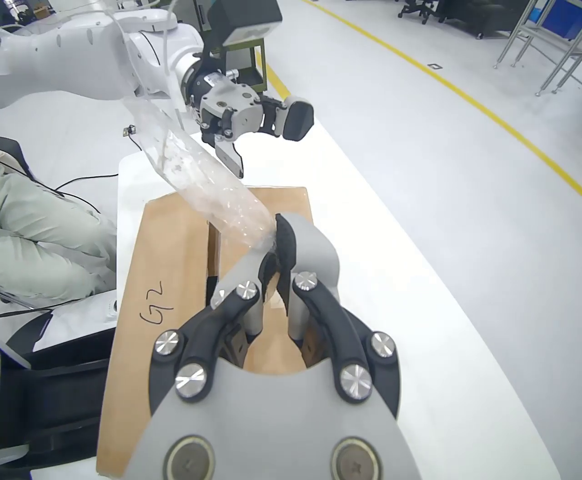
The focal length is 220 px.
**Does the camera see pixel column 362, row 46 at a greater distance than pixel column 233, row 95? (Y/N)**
Y

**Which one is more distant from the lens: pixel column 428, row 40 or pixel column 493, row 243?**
That would be pixel column 428, row 40.

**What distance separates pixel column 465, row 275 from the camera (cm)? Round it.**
The depth is 99 cm.

